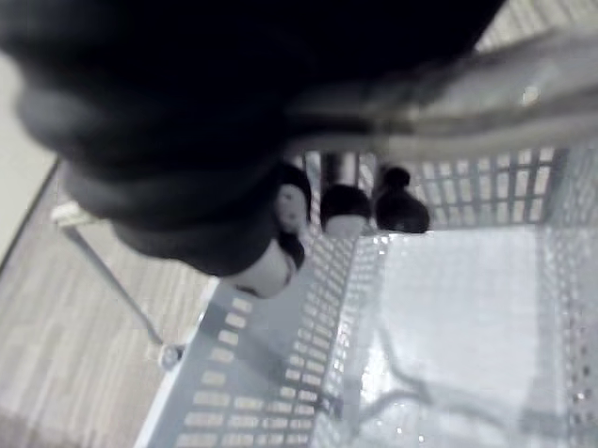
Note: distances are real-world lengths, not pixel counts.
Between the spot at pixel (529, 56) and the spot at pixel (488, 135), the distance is 0.019 meters.
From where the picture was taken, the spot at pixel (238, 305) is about 0.221 meters away.
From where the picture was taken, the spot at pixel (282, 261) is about 0.100 meters away.
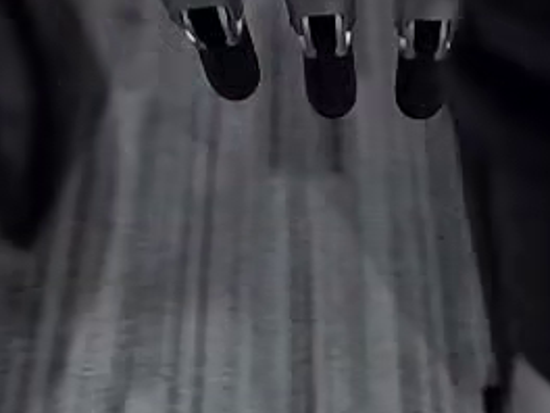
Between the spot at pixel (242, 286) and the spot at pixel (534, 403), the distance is 0.586 meters.
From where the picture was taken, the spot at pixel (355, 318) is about 0.648 meters away.
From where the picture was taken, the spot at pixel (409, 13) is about 0.145 meters away.
